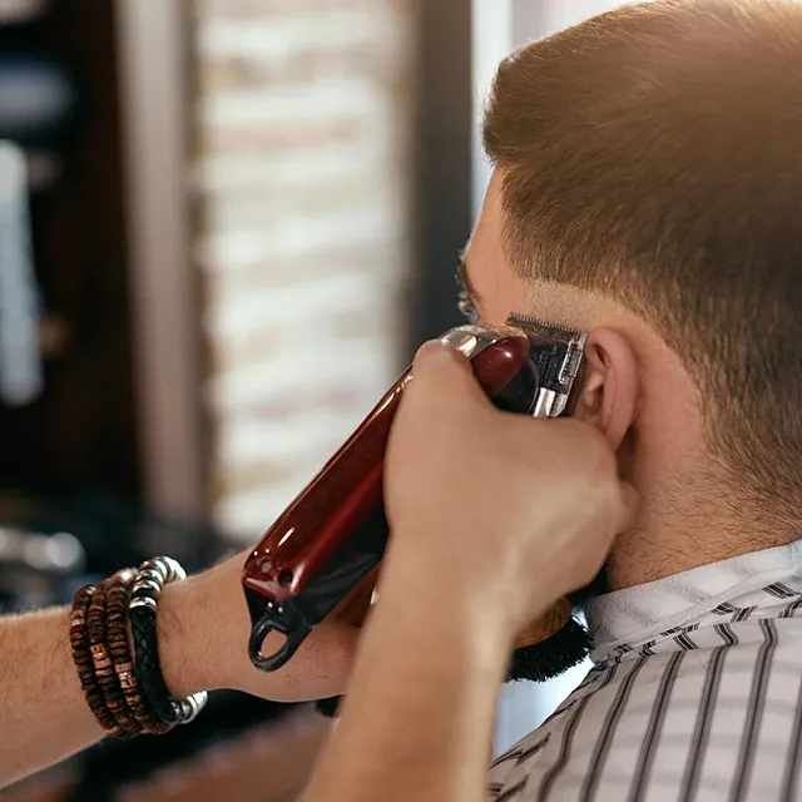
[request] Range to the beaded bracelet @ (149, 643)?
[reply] 768 mm.
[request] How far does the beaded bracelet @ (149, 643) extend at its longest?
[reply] 65 mm.
